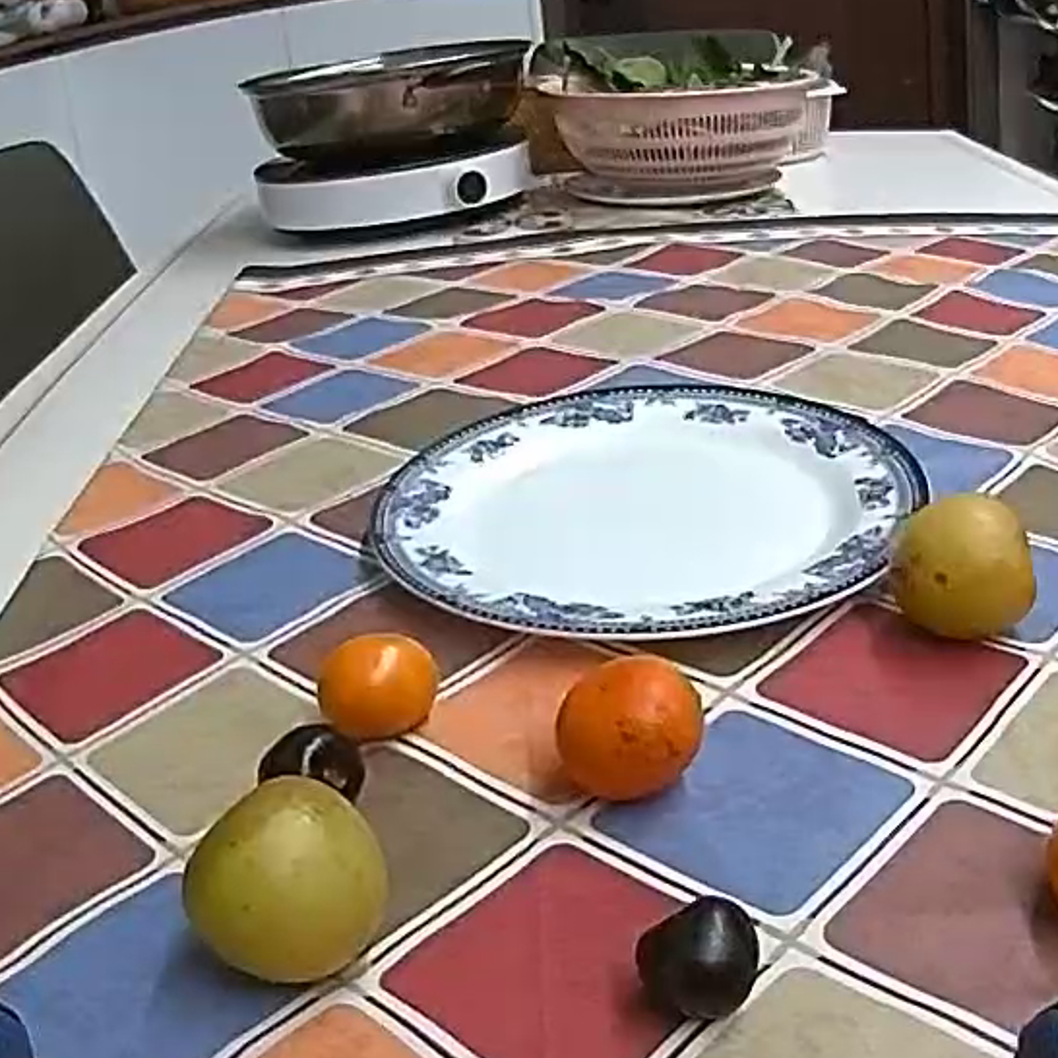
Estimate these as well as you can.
> In the real world, how wide is the larger orange at 628,719 (cm)?
3.9 centimeters
> How far does the camera sit from the plate at 650,510 (cm)?
47.3 centimeters
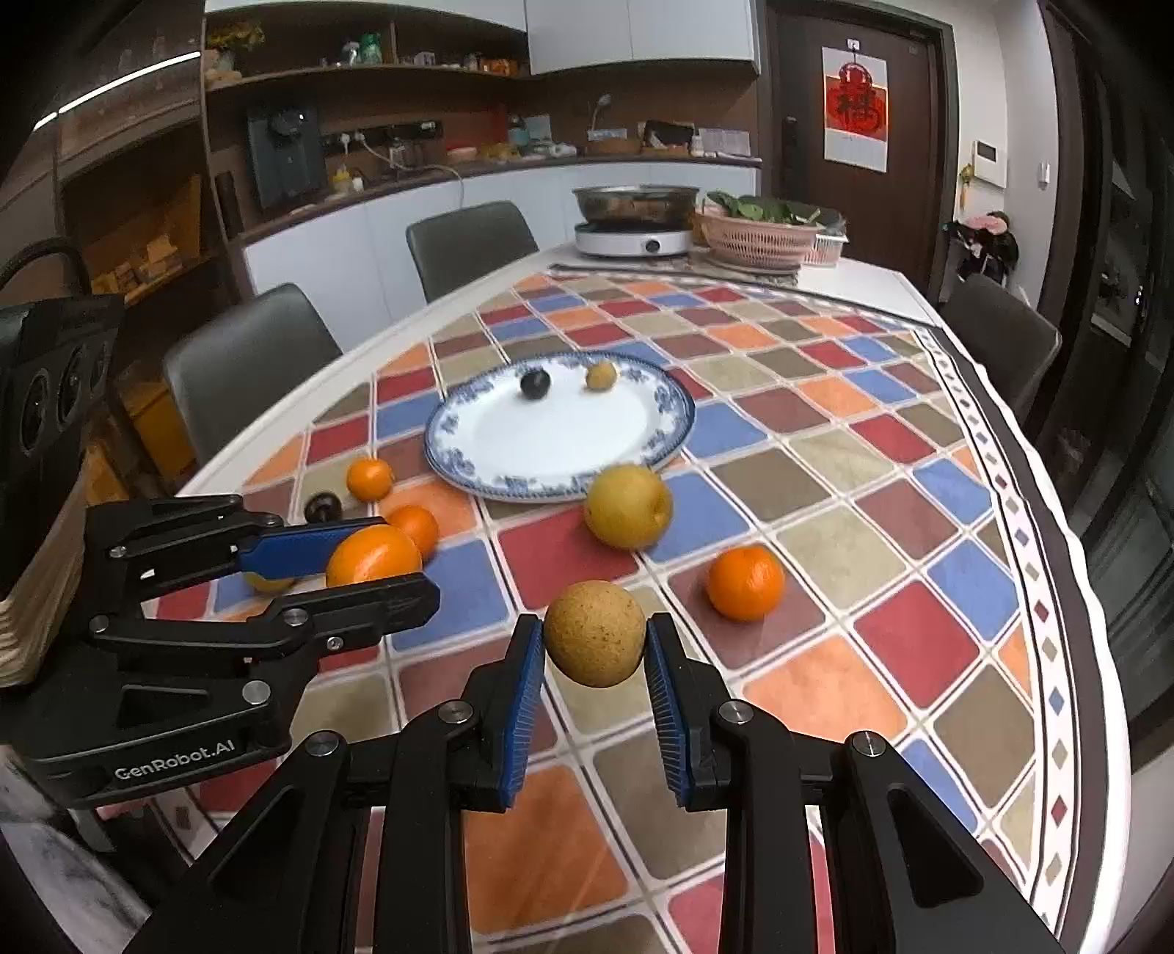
> In the real world, how wide is the yellow fruit at 629,501 (cm)?
4.8 centimeters
> How far does the camera sit from the pink basket at 748,243 (cm)?
65.8 centimeters
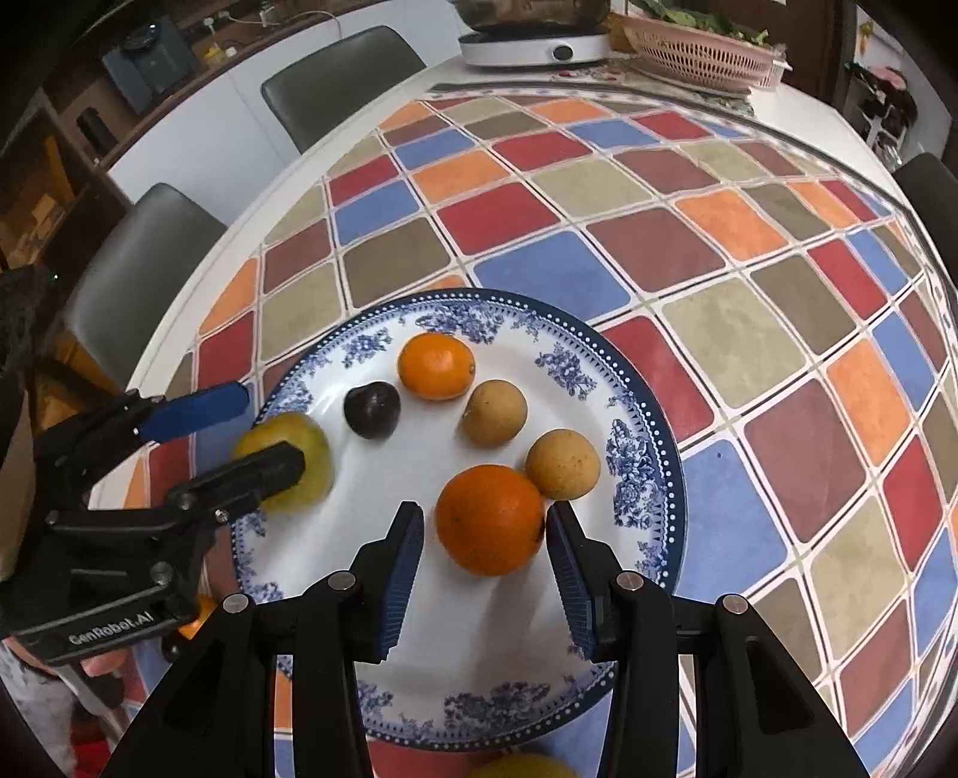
> In the real world, how wide is the orange at 490,525 (cm)?
3.4 centimeters
> How far does the camera sit from the orange at 490,525 (cm)?
10.4 centimeters
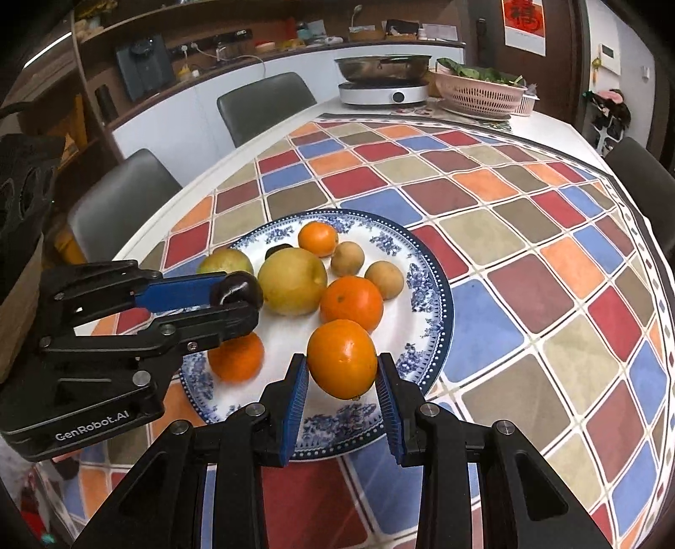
> How far does the camera sit from the tangerine at 235,361 (cm)?
14.8 centimeters
